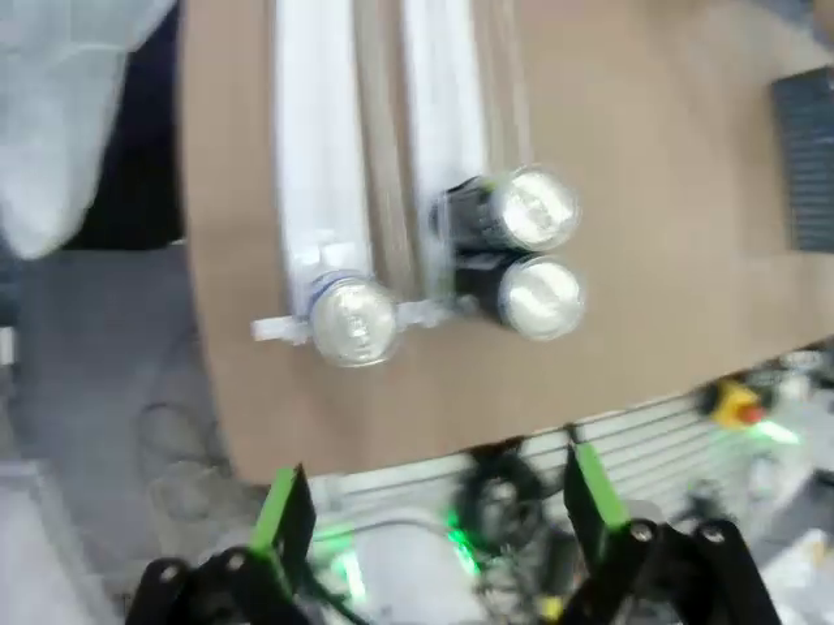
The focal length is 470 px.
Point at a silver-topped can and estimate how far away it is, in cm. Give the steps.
Location: (355, 331)
Endpoints: (309, 319), (396, 319)
Size in the image = 396 - 309 = 87 px
Physical size ≈ 5.0 cm
Distance from the camera = focal length * physical size / size in the image = 470 * 5.0 / 87 = 27.0 cm
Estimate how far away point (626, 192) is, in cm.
47.2
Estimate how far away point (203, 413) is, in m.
1.24
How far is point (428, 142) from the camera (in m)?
0.40
